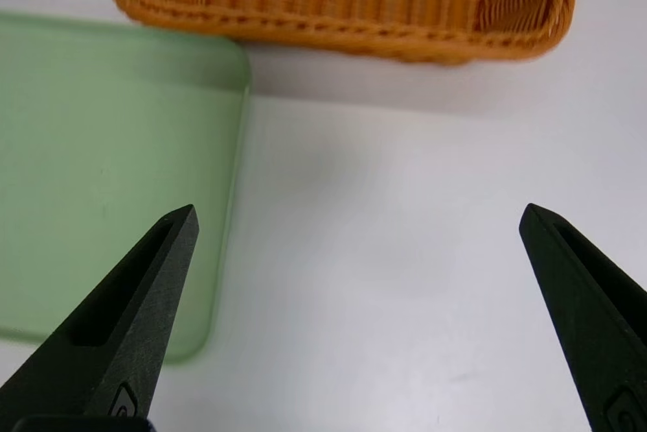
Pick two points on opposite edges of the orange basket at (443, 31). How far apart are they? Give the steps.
Real size ≈ 23.3 cm
Opposite edges: (194, 32), (566, 32)
Size in the image = 566 − 194 = 372 px
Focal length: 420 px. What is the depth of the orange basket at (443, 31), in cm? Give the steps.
Distance = focal length × real size / size in the image = 420 × 23.3 / 372 = 26.3 cm
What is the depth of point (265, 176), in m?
0.346
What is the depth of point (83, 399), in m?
0.061
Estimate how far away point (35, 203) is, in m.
0.349
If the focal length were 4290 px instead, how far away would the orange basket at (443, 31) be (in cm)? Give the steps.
Distance = focal length × real size / size in the image = 4290 × 23.3 / 372 = 268.7 cm
